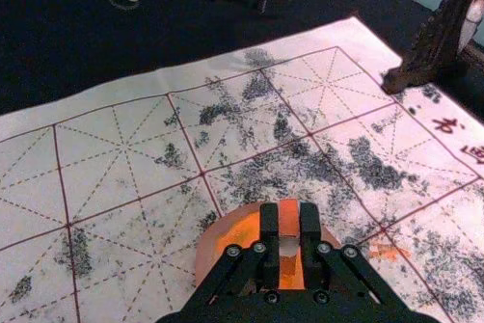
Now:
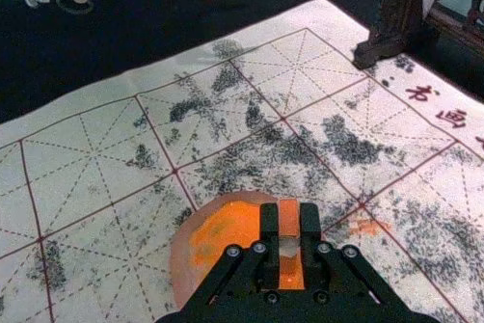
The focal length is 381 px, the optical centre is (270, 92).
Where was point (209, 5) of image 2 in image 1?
[243, 12]
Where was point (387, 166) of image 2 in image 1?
[409, 194]
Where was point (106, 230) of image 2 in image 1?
[132, 224]
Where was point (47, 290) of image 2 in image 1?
[73, 276]
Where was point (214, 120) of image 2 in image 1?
[243, 127]
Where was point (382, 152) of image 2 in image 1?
[405, 180]
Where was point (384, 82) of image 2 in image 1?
[411, 110]
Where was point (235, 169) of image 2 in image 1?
[261, 179]
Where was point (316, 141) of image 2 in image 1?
[342, 160]
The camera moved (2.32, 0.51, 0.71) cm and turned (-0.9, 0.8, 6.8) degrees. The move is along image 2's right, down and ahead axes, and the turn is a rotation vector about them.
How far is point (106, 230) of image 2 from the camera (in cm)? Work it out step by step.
Same point in image 1: (132, 224)
Lens distortion: small
With the camera's turn undone = (132, 224) rotated by (0.9, -0.8, -6.8) degrees = (143, 234)
Disparity in x = 143 - 106 = 37 px
Pixels from centre = 143 - 270 = -127 px
Depth = (focal length * move right - pixels from centre * move ahead) / disparity = (381 * 2.32 - (-127) * 0.71) / 37 = (883.92 - (-90.17)) / 37 = 974.09 / 37 = 26.3 cm
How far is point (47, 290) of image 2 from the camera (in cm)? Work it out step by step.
Same point in image 1: (73, 276)
Lens distortion: small
With the camera's turn undone = (73, 276) rotated by (0.9, -0.8, -6.8) degrees = (91, 292)
Disparity in x = 91 - 47 = 44 px
Pixels from centre = 91 - 270 = -179 px
Depth = (focal length * move right - pixels from centre * move ahead) / disparity = (381 * 2.32 - (-179) * 0.71) / 44 = (883.92 - (-127.09)) / 44 = 1011.01 / 44 = 23.0 cm
